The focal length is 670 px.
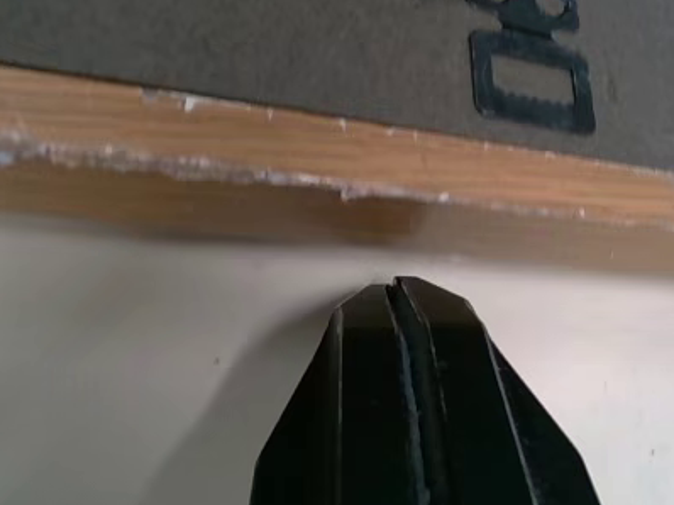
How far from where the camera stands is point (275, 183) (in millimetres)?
78

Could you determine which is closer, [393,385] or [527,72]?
[393,385]

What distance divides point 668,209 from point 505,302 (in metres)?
0.030

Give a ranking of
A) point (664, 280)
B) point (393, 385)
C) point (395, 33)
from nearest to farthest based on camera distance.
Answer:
1. point (393, 385)
2. point (395, 33)
3. point (664, 280)

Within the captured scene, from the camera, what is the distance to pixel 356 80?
0.087m

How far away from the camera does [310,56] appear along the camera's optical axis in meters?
0.085

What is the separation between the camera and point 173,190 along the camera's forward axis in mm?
79

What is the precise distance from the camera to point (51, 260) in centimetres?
9.6

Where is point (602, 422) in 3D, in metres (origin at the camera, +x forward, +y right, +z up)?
(0.115, 0.046, -0.029)

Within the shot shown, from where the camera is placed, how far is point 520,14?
105 mm

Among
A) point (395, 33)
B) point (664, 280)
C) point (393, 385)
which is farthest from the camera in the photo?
point (664, 280)

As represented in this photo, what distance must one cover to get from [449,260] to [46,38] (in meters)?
0.063

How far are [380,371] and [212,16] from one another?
4.8 centimetres

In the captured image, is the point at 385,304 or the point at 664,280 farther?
the point at 664,280

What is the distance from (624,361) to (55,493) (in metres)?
0.095

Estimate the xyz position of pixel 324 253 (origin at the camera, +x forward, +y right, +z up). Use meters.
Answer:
(0.105, -0.002, 0.000)

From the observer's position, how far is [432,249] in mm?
100

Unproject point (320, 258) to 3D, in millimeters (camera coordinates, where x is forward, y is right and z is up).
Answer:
(106, -2, -1)

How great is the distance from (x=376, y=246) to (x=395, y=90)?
0.075 ft

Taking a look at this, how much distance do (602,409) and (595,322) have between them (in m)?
0.015

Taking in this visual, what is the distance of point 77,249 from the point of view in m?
0.097

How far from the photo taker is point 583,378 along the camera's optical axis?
117 mm
